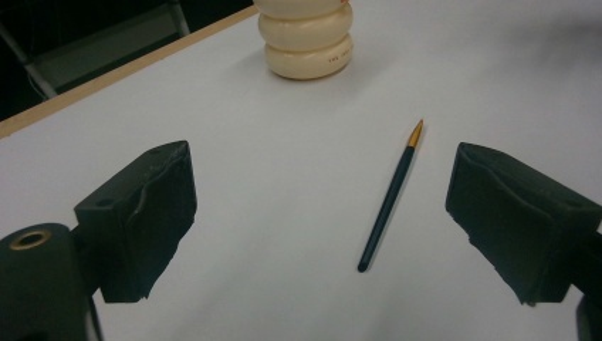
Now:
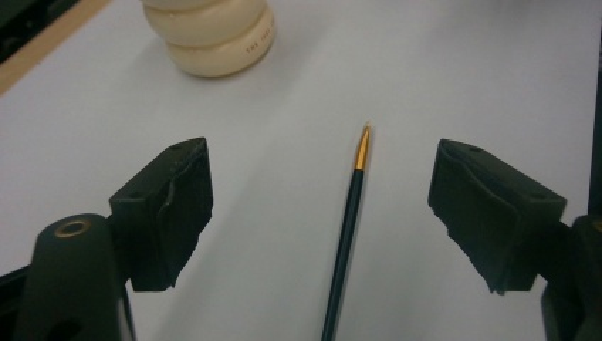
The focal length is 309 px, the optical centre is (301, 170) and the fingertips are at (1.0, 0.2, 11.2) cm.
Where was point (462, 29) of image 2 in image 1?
[512, 68]
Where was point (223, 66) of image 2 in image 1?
[307, 69]
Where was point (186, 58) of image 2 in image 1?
[279, 60]
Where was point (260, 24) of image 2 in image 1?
[343, 44]
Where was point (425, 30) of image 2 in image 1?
[480, 66]
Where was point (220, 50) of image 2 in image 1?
[307, 57]
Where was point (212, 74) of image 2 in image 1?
[296, 76]
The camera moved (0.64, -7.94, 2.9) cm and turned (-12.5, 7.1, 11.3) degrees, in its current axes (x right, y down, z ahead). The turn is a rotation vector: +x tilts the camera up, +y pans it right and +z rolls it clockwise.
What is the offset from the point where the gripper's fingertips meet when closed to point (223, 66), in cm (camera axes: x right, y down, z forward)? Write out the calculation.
In image 1: (307, 69)
Lens distortion: small
Without the rotation = (307, 69) rotated by (12.5, -7.1, -11.3) degrees = (238, -9)
Disparity in y = -9 - 66 = -75 px
Pixels from centre = -9 - 170 = -179 px
Depth = (focal length * move down - pixels from centre * move ahead) / disparity = (309 * (-7.94) - (-179) * 2.9) / (-75) = (-2453.46 - (-519.1)) / (-75) = -1934.36 / (-75) = 25.8 cm
Right of the camera = (x - centre x) * depth / focal length = (223 - 301) * 25.8 / 309 = -6.5 cm
Down from the camera = (y - centre y) * depth / focal length = (66 - 170) * 25.8 / 309 = -8.7 cm
Offset = (right, down, depth) - fingertips = (-6.5, -8.7, 25.8) - (1.0, 0.2, 11.2) = (-7.5, -8.9, 14.6) cm
Between the fingers? no
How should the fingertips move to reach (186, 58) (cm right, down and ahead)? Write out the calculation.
In image 1: (279, 60)
Lens distortion: small
Without the rotation = (279, 60) rotated by (12.5, -7.1, -11.3) degrees = (204, -15)
Disparity in y = -15 - 58 = -73 px
Pixels from centre = -15 - 170 = -185 px
Depth = (focal length * move down - pixels from centre * move ahead) / disparity = (309 * (-7.94) - (-185) * 2.9) / (-73) = (-2453.46 - (-536.5)) / (-73) = -1916.96 / (-73) = 26.3 cm
Right of the camera = (x - centre x) * depth / focal length = (186 - 301) * 26.3 / 309 = -9.8 cm
Down from the camera = (y - centre y) * depth / focal length = (58 - 170) * 26.3 / 309 = -9.5 cm
Offset = (right, down, depth) - fingertips = (-9.8, -9.5, 26.3) - (1.0, 0.2, 11.2) = (-10.8, -9.7, 15.1) cm
Between the fingers? no
